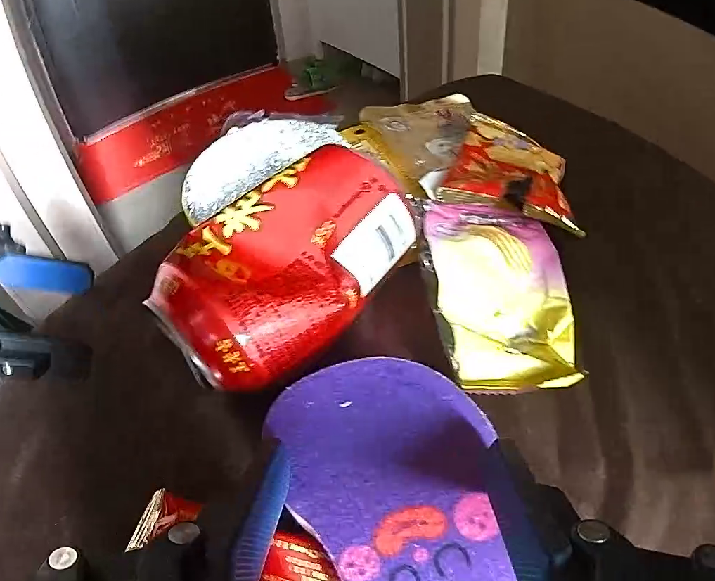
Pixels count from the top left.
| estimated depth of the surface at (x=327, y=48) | 1.73 m. |
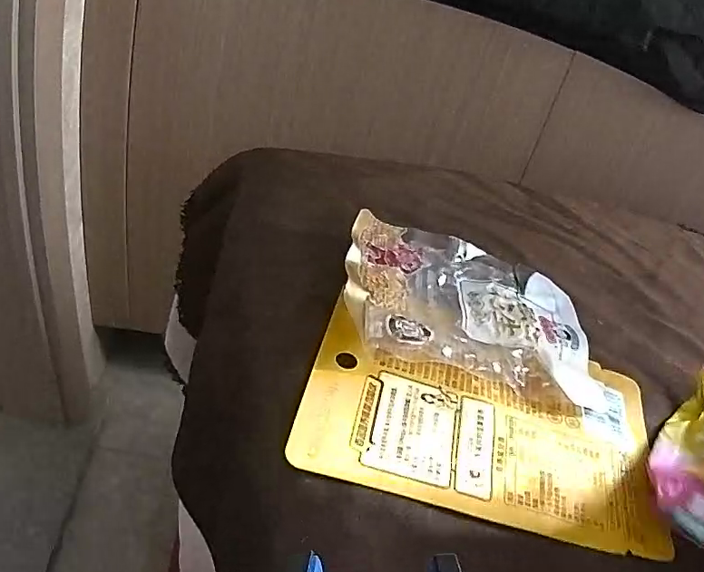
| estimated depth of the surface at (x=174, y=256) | 0.69 m. |
